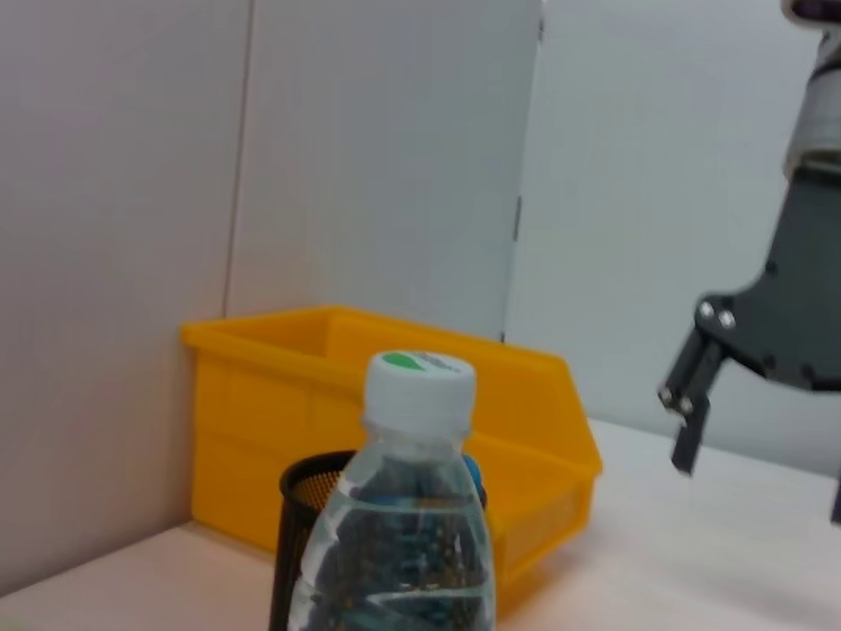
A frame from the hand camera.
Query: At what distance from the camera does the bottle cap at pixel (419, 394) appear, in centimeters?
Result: 27 cm
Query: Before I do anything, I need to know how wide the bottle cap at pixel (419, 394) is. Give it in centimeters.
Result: 3 cm
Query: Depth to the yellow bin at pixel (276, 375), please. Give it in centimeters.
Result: 52 cm
